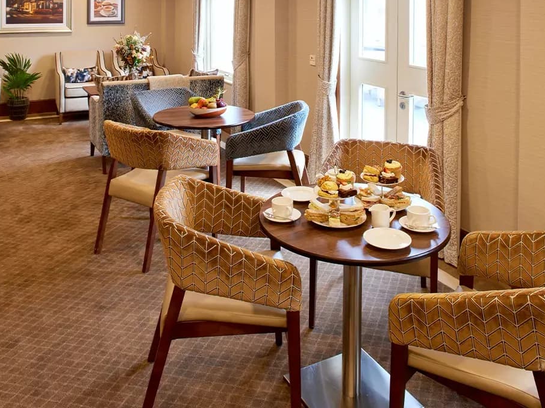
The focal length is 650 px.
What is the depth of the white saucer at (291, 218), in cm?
276.4
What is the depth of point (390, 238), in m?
2.480
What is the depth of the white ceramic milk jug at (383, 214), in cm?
261.3
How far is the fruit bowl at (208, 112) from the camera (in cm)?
515.2
